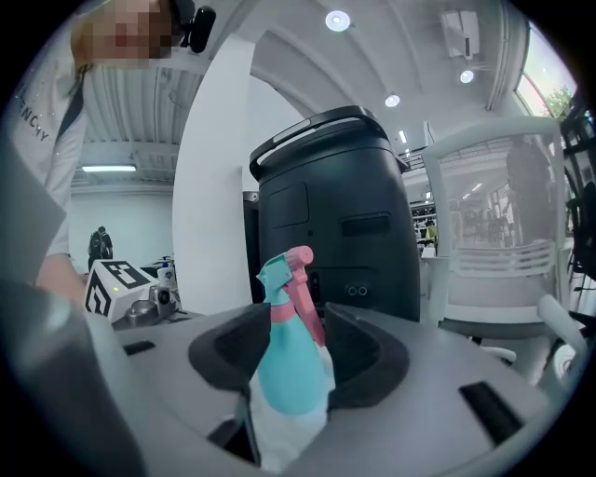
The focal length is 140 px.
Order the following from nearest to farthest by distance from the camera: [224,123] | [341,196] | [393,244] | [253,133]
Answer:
[393,244] → [341,196] → [224,123] → [253,133]

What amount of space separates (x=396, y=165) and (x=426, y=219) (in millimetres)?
5297

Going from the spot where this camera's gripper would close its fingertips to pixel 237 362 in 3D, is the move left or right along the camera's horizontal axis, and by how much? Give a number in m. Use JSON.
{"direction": "left", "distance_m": 0.025}

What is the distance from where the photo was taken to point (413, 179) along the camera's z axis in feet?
12.277

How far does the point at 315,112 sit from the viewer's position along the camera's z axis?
4107 millimetres

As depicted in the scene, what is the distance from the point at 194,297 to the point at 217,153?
0.499 m

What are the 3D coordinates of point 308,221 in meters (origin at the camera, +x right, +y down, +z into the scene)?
(0.033, -0.044, 0.393)

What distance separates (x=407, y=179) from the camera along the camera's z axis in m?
3.850

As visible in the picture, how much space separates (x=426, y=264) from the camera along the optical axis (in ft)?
1.224

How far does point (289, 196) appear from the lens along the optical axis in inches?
16.91

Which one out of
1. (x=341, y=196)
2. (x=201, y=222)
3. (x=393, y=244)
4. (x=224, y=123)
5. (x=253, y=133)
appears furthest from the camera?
(x=253, y=133)

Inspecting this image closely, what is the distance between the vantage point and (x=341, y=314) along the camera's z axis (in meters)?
0.075

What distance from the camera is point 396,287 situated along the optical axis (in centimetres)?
29.2

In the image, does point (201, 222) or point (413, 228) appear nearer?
point (413, 228)

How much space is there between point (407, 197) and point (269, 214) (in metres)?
0.429

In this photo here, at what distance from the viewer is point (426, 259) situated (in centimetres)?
37.3

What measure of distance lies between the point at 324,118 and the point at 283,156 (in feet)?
0.622

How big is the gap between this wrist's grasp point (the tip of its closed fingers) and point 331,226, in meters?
0.282

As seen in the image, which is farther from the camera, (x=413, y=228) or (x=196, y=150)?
(x=196, y=150)

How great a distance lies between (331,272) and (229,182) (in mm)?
460

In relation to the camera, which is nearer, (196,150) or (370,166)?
(370,166)

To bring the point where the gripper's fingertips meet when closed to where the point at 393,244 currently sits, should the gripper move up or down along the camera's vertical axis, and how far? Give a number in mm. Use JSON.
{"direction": "up", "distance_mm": 34}

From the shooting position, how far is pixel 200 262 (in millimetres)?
381

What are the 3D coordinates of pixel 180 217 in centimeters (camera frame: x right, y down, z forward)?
(-34.8, -5.7, 34.7)

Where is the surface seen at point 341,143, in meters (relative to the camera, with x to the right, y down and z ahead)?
(0.125, -0.263, 0.347)

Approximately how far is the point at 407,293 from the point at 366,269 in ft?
0.420

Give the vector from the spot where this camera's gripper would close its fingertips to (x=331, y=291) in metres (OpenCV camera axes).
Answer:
(0.101, 0.093, 0.251)
